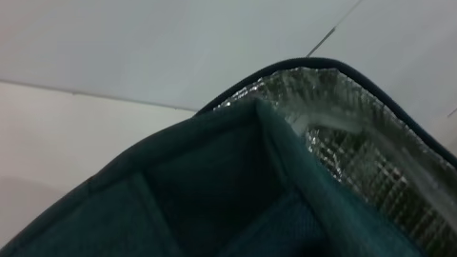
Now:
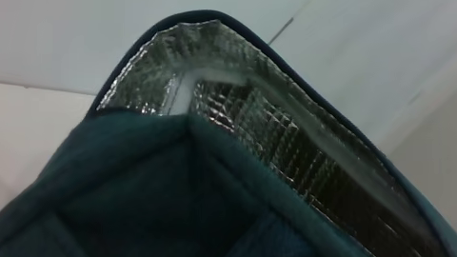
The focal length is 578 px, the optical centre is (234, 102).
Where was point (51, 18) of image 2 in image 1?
[112, 33]
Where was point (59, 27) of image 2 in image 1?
[118, 41]
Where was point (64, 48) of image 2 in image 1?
[121, 61]
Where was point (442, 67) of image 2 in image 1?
out of view
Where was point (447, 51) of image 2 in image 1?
out of view
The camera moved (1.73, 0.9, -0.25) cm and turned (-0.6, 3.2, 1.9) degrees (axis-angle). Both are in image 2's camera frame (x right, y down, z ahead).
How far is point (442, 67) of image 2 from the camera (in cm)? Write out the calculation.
In image 1: out of view, so can't triangulate
Estimated depth ≈ 136.3 cm
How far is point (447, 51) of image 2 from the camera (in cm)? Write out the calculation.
In image 1: out of view, so can't triangulate
Estimated depth ≈ 127.0 cm
